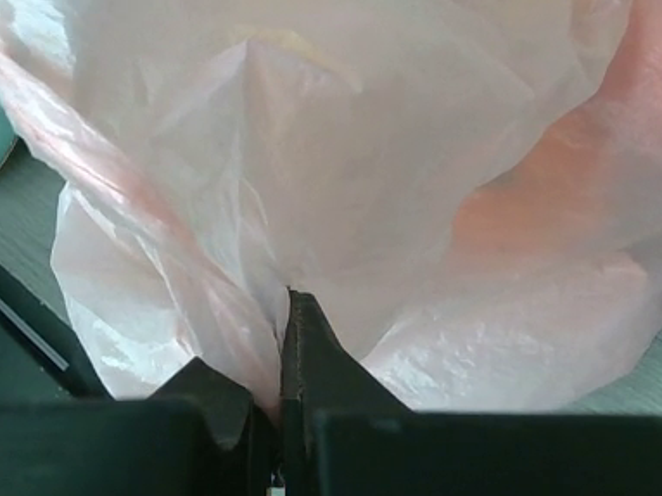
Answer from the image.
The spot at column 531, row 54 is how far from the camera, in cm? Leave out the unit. 23.9
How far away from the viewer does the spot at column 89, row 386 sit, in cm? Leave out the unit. 46.0
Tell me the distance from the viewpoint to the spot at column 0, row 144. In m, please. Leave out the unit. 0.465
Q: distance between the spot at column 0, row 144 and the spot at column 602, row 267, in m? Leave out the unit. 0.401
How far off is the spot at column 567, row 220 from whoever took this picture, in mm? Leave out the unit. 265
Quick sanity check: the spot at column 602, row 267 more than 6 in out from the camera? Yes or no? Yes.
